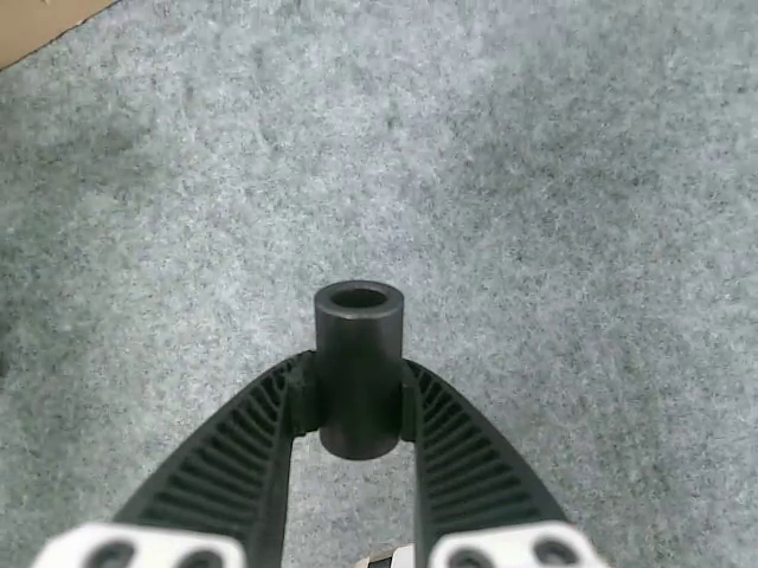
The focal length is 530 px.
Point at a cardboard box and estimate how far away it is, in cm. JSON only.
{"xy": [30, 23], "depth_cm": 23.8}
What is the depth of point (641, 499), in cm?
22.6
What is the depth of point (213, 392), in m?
0.25
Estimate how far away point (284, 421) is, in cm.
11.0
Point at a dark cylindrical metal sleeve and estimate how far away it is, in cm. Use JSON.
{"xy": [364, 402], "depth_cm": 12.1}
